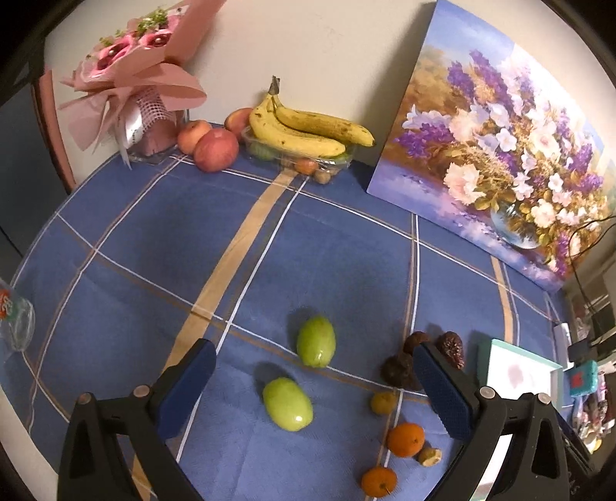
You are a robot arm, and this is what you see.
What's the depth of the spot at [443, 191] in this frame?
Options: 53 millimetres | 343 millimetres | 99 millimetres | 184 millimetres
343 millimetres

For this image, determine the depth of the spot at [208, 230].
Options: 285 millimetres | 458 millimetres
285 millimetres

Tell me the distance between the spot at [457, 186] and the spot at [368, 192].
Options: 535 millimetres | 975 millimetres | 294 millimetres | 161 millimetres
161 millimetres

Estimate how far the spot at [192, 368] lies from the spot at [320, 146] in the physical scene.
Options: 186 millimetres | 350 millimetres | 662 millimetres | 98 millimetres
350 millimetres

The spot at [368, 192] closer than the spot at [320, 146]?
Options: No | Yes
No

